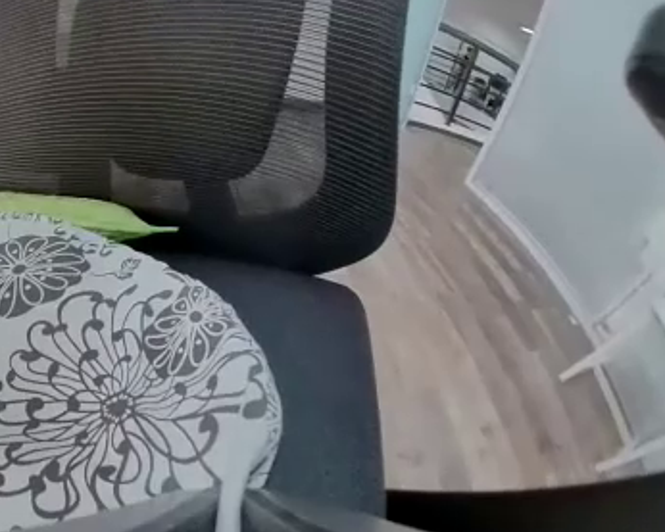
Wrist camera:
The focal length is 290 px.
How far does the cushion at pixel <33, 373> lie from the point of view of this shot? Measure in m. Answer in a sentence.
I'd estimate 0.09 meters.
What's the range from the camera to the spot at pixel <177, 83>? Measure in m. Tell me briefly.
Approximately 0.17 meters.
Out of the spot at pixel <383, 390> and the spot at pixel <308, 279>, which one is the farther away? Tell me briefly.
Probably the spot at pixel <383, 390>.
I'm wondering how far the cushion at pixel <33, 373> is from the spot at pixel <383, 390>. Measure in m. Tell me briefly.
Roughly 0.71 meters.
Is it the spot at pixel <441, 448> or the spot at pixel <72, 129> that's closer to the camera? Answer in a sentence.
It looks like the spot at pixel <72, 129> is nearer.
